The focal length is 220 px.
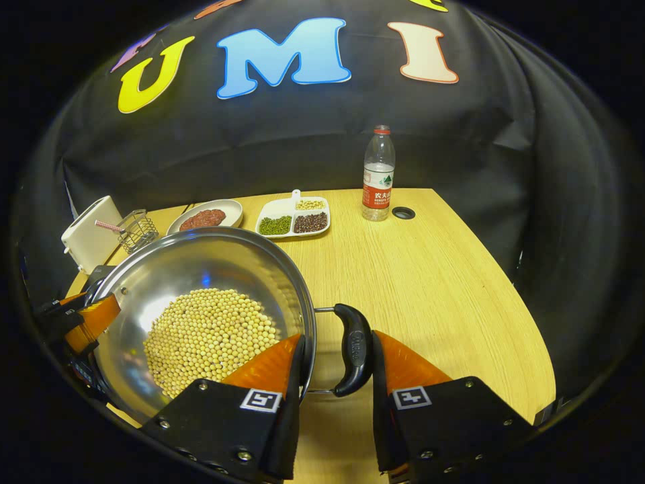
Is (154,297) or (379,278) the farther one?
(379,278)

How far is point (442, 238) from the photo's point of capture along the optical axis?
1.292 feet

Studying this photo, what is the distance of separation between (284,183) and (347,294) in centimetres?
42.9

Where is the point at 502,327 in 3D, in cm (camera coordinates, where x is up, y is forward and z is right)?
(-14.0, 20.9, 26.2)

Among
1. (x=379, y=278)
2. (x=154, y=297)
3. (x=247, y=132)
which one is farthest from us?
(x=247, y=132)

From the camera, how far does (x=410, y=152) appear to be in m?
0.505

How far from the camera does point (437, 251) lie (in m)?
0.364

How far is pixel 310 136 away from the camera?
503 millimetres

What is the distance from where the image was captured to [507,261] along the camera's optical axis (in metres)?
0.561

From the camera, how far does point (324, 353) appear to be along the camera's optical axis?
233 mm

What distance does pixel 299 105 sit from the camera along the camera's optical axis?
1.450 ft

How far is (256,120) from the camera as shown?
46.9 cm

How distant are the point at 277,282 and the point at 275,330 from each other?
5.4cm

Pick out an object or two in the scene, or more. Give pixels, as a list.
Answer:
- water bottle (378,173)

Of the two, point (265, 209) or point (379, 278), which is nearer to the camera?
point (379, 278)

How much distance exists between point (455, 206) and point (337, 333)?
0.569 meters

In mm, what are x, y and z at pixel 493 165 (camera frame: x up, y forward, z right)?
(263, 451, 501)
